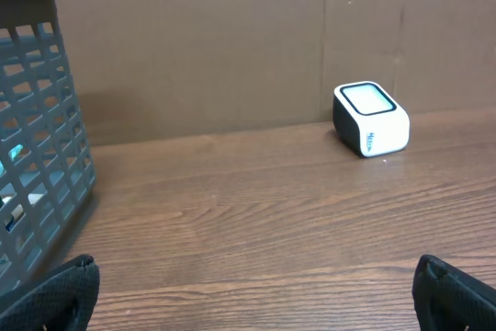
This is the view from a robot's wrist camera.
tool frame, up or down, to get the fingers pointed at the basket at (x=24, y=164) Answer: down
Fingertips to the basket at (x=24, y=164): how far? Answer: approx. 27.2 cm
